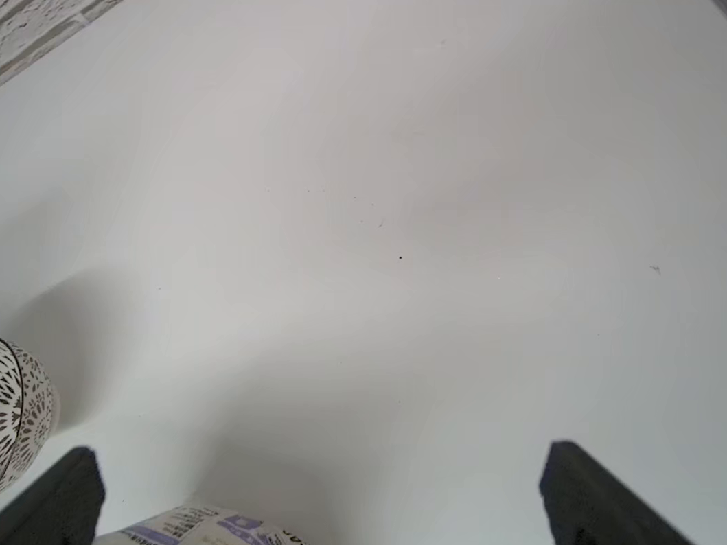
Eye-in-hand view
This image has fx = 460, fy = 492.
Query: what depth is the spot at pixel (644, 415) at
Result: 284 millimetres.
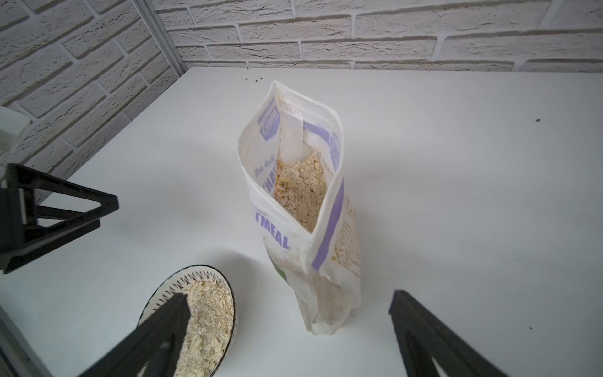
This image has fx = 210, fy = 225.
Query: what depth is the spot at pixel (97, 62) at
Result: 573 millimetres.
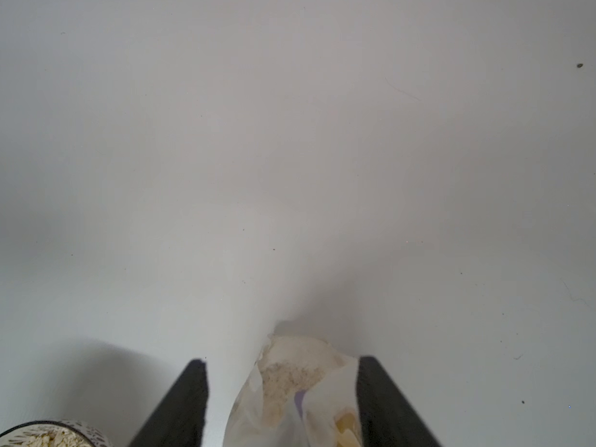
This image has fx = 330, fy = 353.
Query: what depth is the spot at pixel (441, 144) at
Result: 316 millimetres.
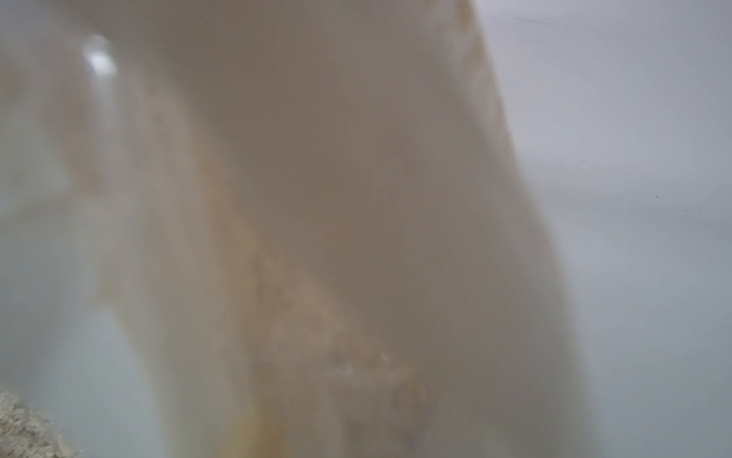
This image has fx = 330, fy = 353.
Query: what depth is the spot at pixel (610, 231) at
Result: 195 millimetres.
